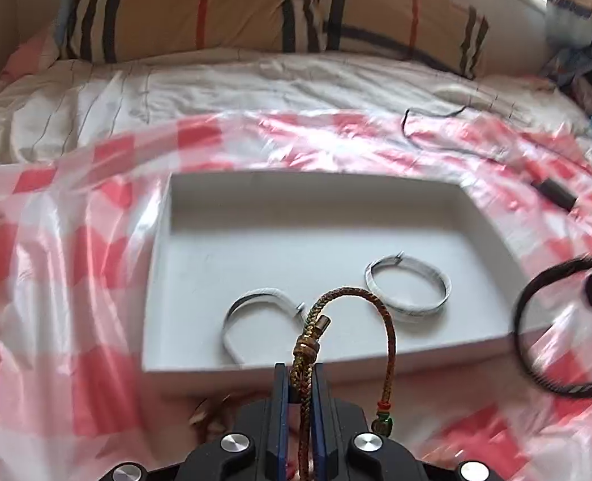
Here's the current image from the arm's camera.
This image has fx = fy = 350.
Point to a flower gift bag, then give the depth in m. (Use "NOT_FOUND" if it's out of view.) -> NOT_FOUND
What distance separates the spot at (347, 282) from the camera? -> about 0.261 m
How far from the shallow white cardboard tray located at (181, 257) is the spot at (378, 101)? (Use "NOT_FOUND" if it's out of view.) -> about 0.535 m
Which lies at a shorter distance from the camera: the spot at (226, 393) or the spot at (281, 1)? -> the spot at (226, 393)
